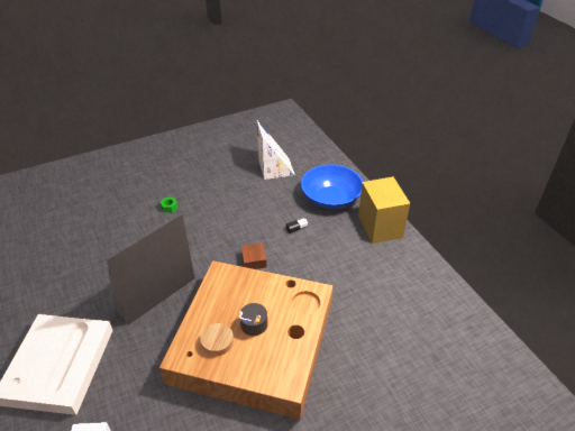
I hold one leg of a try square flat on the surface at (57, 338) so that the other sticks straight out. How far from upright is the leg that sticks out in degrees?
0 degrees
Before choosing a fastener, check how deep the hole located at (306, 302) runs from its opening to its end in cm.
0.7 cm
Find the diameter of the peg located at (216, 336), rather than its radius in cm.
4.2 cm
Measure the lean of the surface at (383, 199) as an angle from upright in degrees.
90 degrees
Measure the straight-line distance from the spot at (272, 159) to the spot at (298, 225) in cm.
14.9 cm
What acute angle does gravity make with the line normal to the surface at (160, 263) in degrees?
90 degrees
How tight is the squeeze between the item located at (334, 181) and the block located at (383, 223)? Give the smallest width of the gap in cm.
1.0 cm
